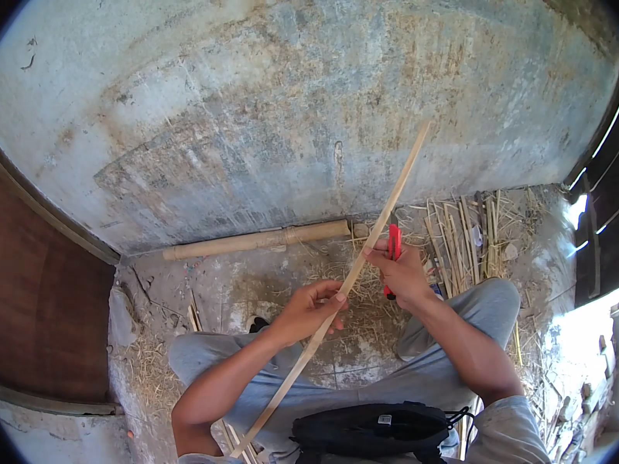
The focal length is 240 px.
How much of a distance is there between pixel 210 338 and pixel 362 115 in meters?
0.630

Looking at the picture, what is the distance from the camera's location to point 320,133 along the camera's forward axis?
613 mm

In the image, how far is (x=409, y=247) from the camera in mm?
358

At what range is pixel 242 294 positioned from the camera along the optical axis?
881 mm

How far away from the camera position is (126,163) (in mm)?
563

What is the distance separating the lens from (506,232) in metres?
0.784

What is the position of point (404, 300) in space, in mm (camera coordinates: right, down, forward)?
(142, 103, 329)

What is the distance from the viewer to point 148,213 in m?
0.788

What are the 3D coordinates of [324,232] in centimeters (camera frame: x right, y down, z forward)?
(5.6, 0.1, 91.1)

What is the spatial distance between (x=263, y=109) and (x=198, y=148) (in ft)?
0.721

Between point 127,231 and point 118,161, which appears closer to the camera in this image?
point 118,161

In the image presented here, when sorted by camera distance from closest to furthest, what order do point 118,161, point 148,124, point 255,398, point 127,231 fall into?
point 255,398 → point 148,124 → point 118,161 → point 127,231

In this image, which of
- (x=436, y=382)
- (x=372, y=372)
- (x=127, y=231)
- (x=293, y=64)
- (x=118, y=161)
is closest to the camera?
(x=436, y=382)

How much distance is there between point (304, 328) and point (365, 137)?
0.540 metres

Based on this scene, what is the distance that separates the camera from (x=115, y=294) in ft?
2.848

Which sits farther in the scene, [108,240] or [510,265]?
[108,240]

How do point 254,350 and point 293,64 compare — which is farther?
point 293,64

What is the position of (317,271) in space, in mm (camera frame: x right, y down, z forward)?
(30, 146, 879)

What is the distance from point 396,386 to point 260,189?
27.13 inches

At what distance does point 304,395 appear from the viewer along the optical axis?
361 millimetres

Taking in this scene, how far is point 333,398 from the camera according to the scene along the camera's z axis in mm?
355

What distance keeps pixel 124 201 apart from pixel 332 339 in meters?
0.916

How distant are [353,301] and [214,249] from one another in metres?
0.588
